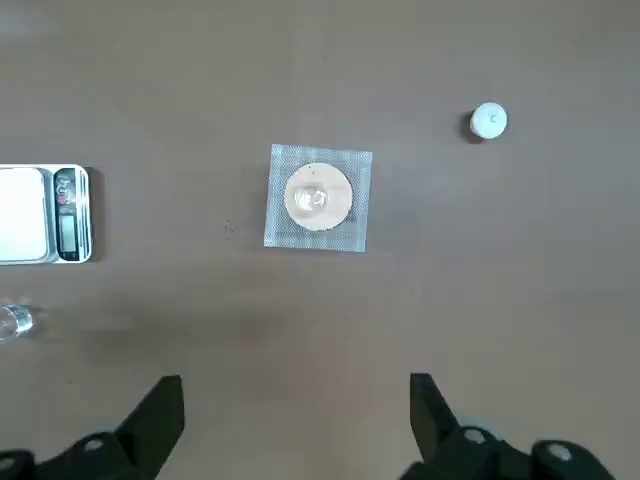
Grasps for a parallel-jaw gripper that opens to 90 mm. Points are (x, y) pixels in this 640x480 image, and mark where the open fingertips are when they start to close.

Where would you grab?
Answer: [[470, 103], [491, 145]]

